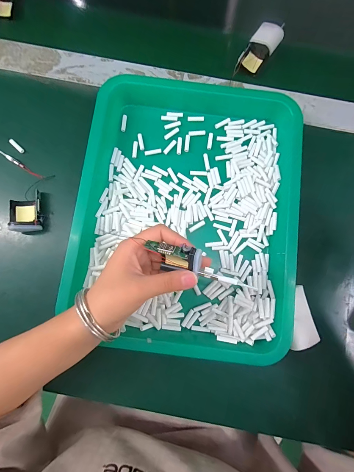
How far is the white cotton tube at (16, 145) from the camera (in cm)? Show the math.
Edges: (8, 139), (24, 153)
True size ~ 2.8 cm
Size in pixels = sqrt((24 - 8)**2 + (153 - 139)**2) = 21 px
Focal length ~ 240 px
Distance = focal length * true size / size in pixels = 240 * 2.8 / 21 = 32.0 cm
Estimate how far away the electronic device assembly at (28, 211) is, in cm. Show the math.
Edges: (36, 189), (36, 231)
True size ~ 5.3 cm
Size in pixels = 231 - 189 = 42 px
Distance = focal length * true size / size in pixels = 240 * 5.3 / 42 = 30.3 cm
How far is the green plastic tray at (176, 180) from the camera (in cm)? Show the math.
Edges: (181, 80), (181, 357)
True size ~ 34.2 cm
Size in pixels = 357 - 80 = 277 px
Distance = focal length * true size / size in pixels = 240 * 34.2 / 277 = 29.6 cm
